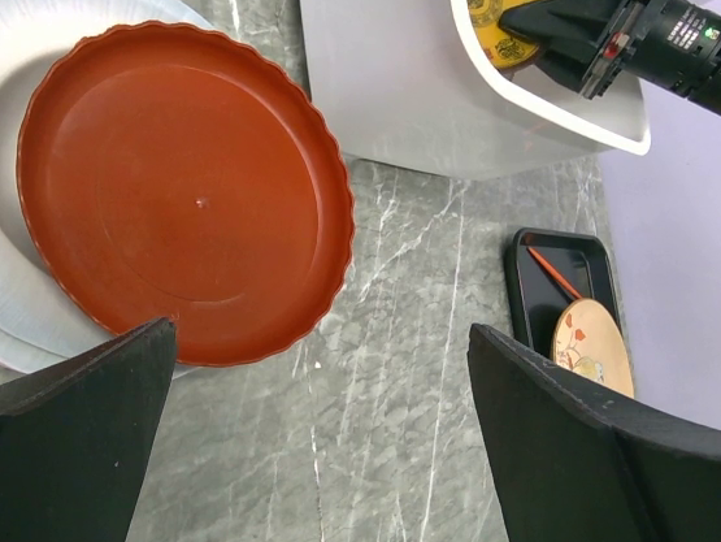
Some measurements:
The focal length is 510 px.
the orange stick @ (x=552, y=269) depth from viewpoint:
62.4 centimetres.
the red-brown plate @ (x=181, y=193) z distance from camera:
25.8 centimetres.
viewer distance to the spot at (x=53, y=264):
20.1 centimetres.
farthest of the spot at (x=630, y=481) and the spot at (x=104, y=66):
The spot at (x=104, y=66).
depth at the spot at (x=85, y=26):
23.6 centimetres.
